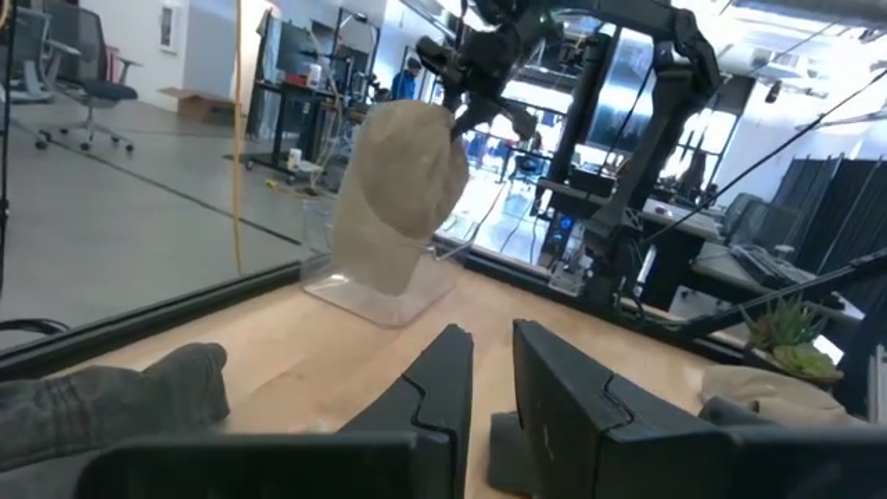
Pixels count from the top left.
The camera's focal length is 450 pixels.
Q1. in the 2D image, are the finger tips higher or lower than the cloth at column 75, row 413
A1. higher

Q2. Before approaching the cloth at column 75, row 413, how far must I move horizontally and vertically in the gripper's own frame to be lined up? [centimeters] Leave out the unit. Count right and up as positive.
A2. [-18.6, -8.7]

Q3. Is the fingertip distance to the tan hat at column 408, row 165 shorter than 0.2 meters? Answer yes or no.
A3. no

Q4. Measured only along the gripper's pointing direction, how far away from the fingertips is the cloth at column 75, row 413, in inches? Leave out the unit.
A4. 2.9

